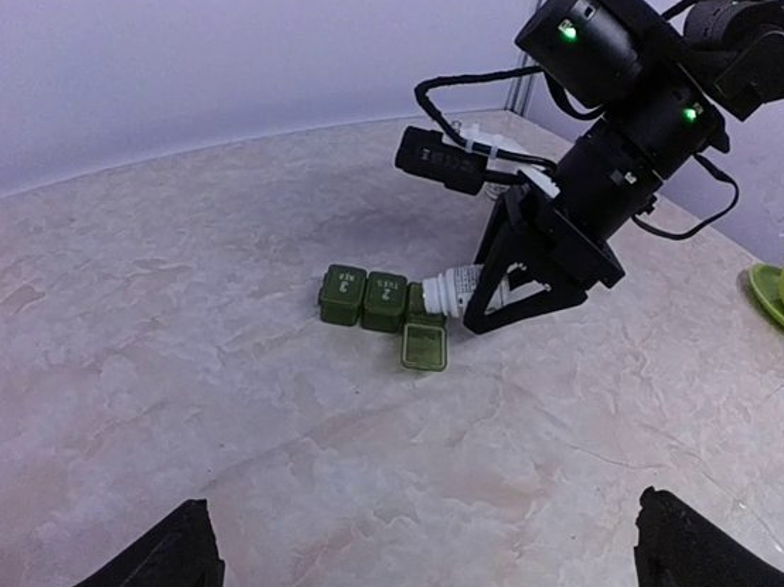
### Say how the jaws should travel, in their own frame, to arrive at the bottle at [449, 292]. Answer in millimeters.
right 19 millimetres / down 65 millimetres / forward 233 millimetres

